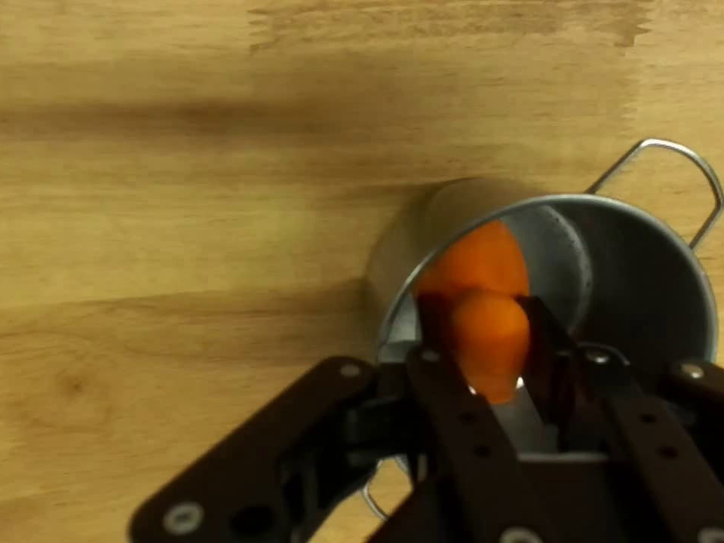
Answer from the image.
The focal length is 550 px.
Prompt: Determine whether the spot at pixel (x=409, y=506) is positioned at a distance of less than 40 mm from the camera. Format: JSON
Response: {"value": false}

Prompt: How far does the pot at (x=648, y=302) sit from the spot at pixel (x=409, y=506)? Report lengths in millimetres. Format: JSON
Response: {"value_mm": 124}

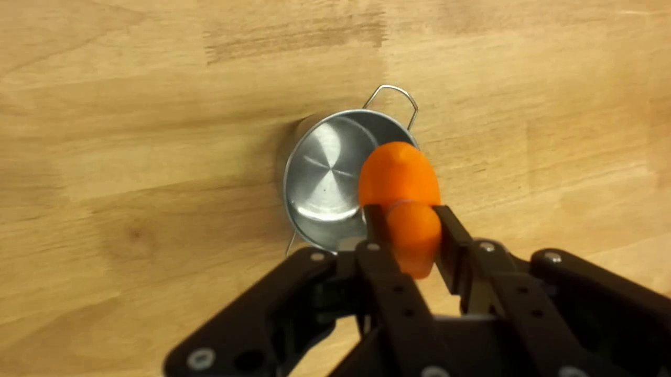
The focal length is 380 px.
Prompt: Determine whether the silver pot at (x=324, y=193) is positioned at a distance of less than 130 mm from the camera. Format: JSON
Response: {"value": false}

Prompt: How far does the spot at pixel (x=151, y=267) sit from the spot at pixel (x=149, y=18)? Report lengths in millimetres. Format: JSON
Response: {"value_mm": 176}

